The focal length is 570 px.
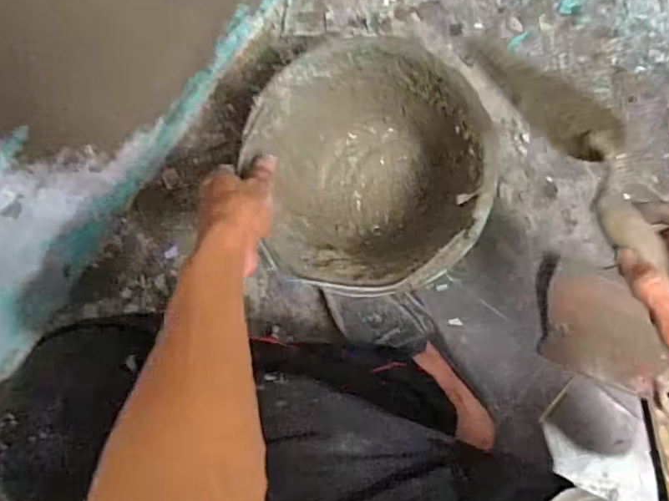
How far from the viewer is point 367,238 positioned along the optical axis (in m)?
0.762

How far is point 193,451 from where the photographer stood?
0.313m

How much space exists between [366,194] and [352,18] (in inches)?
9.89

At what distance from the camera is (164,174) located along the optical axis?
81.9 centimetres

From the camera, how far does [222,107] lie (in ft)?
2.684

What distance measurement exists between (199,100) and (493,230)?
436 millimetres

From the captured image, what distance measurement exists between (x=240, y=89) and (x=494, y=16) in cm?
37.1

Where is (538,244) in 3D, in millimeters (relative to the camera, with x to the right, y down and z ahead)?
(272, -9, 742)

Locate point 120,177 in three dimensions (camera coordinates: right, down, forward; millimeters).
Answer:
(-276, -96, 762)

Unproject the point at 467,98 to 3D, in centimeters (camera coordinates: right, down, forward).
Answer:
(14.1, -16.0, 58.9)

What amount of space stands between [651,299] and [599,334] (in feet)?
1.135

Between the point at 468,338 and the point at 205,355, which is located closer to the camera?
the point at 205,355

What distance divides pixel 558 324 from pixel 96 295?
0.629 meters

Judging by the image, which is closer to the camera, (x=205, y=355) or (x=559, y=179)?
(x=205, y=355)

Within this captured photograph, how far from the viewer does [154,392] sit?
1.095 feet

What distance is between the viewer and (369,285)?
59.2cm

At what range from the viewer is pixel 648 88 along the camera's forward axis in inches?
28.58

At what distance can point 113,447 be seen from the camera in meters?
0.310

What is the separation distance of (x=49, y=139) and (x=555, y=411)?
67.3 cm

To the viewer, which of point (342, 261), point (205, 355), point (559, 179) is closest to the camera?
point (205, 355)

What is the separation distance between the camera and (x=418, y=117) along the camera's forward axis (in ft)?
2.332

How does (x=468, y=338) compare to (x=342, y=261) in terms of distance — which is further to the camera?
(x=468, y=338)

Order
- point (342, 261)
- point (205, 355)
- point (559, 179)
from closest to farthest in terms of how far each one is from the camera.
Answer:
point (205, 355), point (342, 261), point (559, 179)
